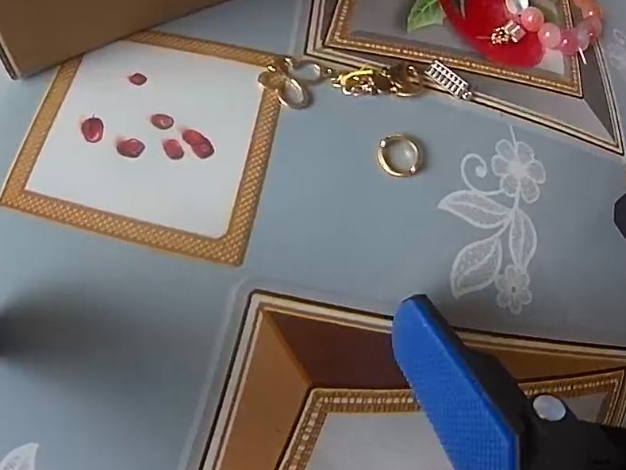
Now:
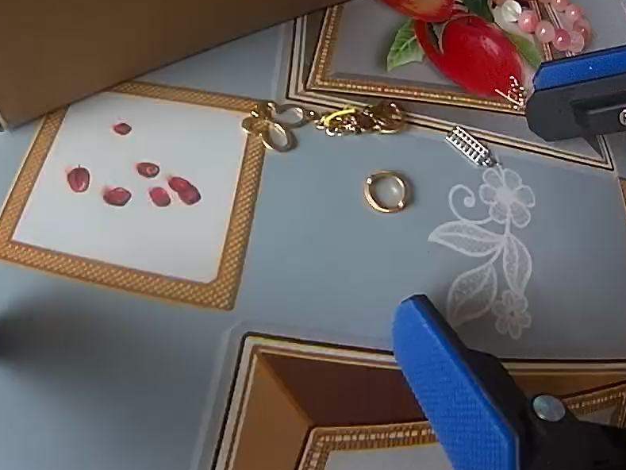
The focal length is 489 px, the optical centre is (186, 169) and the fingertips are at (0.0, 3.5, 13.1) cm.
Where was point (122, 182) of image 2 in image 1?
[136, 133]
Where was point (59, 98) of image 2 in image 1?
[75, 47]
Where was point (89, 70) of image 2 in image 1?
[104, 21]
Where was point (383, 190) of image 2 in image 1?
[396, 153]
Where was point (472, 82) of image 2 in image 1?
[492, 50]
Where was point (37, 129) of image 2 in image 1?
[52, 78]
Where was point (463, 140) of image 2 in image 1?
[479, 108]
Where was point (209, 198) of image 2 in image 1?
[222, 153]
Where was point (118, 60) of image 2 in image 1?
[133, 11]
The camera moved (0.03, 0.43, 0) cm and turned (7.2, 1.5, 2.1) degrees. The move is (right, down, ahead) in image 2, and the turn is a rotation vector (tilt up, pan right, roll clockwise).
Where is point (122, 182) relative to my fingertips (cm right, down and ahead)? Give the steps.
Same point in image 1: (136, 133)
Lens distortion: small
Without the rotation = (136, 133) rotated by (-7.2, -1.5, -2.1) degrees = (123, 197)
Parallax in y = 197 - 182 = 15 px
Pixels from centre = 197 - 169 = 28 px
Depth = (focal length * move down - pixels from centre * move ahead) / parallax = (489 * 0.43 - 28 * 0) / 15 = (210.27 - 0) / 15 = 210.27 / 15 = 14.0 cm
Right of the camera = (x - centre x) * depth / focal length = (122 - 186) * 14.0 / 489 = -1.8 cm
Down from the camera = (y - centre y) * depth / focal length = (182 - 169) * 14.0 / 489 = 0.4 cm
From the fingertips = (right, down, depth) - fingertips = (-1.8, 0.4, 14.0) - (0.0, 3.5, 13.1) = (-1.8, -3.1, 0.9) cm
Between the fingers? no
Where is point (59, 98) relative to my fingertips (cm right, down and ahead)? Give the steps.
Same point in image 1: (75, 47)
Lens distortion: too large to triangulate
Estimated depth ≈ 14.7 cm
Right of the camera = (x - centre x) * depth / focal length = (59 - 186) * 14.7 / 489 = -3.8 cm
Down from the camera = (y - centre y) * depth / focal length = (98 - 169) * 14.7 / 489 = -2.1 cm
From the fingertips = (right, down, depth) - fingertips = (-3.8, -2.1, 14.7) - (0.0, 3.5, 13.1) = (-3.8, -5.6, 1.6) cm
Between the fingers? no
